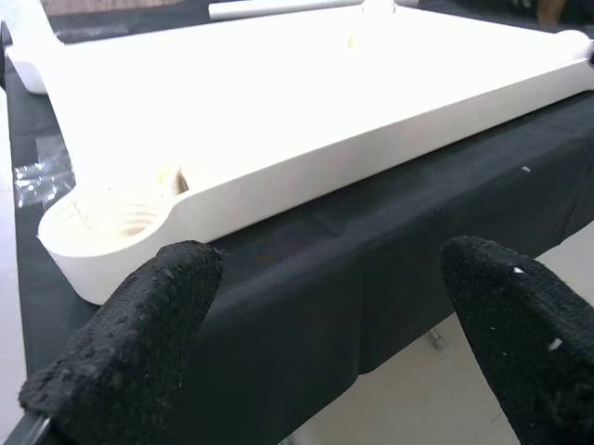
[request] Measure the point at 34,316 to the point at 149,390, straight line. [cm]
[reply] 14.1 cm
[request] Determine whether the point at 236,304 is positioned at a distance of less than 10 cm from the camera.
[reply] no
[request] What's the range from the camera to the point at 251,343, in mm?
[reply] 192 mm
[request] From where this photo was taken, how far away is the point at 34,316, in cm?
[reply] 17.0 cm
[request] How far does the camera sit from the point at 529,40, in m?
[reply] 0.395 m
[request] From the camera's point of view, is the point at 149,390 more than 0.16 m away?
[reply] no
